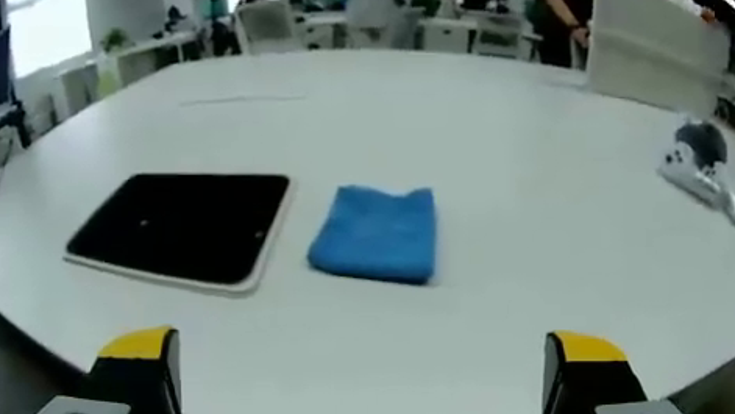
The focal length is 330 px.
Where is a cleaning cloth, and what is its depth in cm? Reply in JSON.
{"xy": [373, 233], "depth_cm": 26.6}
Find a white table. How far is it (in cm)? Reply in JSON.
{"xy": [531, 274], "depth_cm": 22.9}
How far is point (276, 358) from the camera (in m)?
0.18
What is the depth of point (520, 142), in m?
0.43
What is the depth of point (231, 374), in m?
0.17
